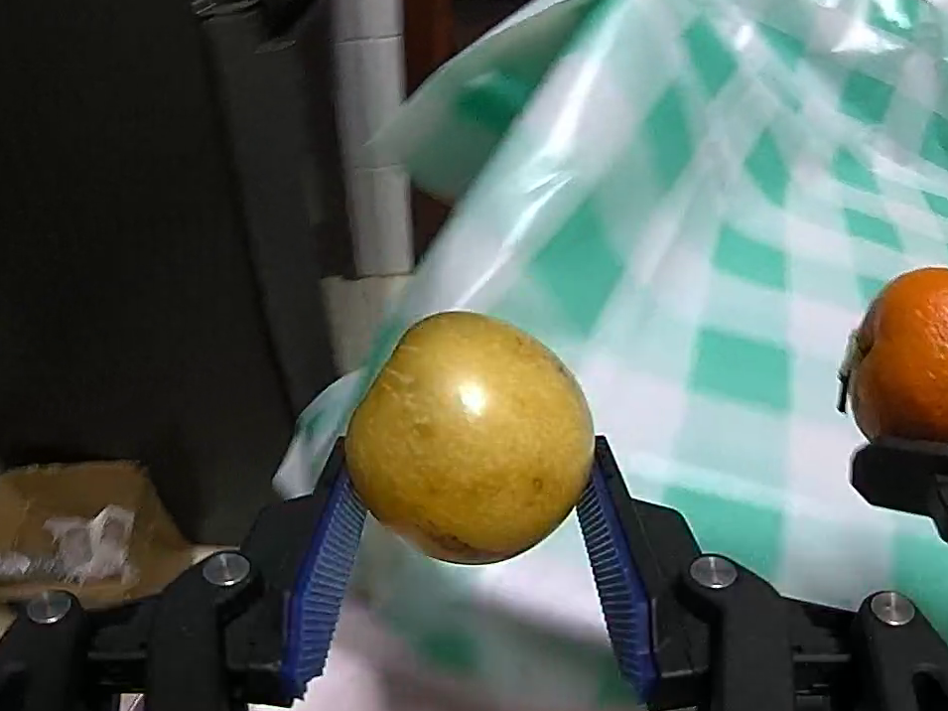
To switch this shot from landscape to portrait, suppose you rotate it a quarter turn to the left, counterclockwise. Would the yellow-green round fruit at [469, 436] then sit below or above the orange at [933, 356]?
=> Below
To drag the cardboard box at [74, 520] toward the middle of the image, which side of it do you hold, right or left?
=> Right
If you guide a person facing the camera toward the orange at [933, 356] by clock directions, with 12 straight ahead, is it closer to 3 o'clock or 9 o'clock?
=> 9 o'clock
